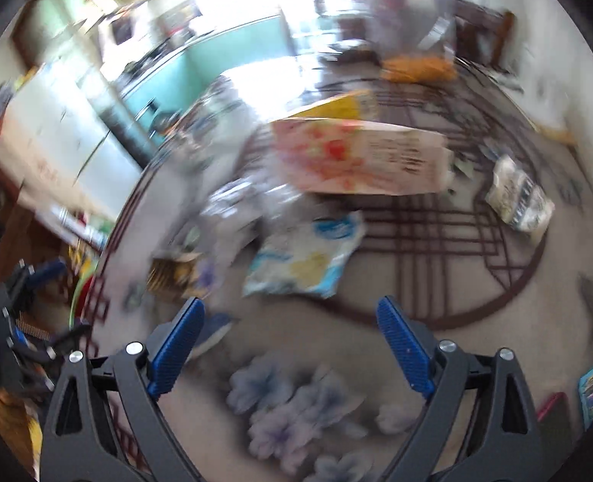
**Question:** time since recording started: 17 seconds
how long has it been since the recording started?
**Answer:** it's been 17 seconds since the recording started.

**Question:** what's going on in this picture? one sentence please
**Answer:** a gripper with two blue-padded fingers is held over a cluttered table with wrappers, packets and a pinkish box on it, with a kitchen-like room behind.

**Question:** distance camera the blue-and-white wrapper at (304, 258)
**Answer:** 19.9 cm

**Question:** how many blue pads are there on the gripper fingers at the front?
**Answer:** there are two blue pads.

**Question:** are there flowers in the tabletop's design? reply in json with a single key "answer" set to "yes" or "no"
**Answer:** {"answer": "yes"}

